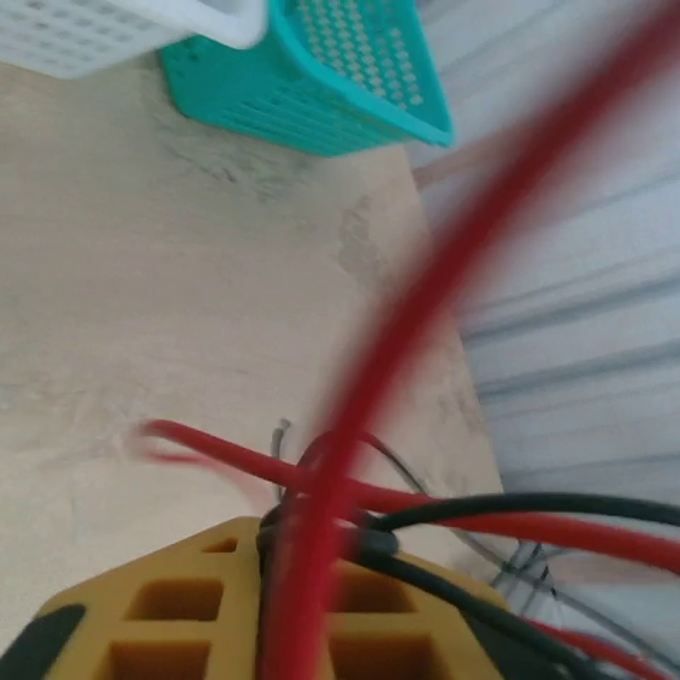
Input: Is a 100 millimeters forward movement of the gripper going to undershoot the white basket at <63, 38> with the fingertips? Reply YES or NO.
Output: YES
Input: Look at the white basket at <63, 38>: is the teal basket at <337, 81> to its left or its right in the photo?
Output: Right
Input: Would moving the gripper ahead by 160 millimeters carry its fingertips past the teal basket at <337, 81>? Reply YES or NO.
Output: NO
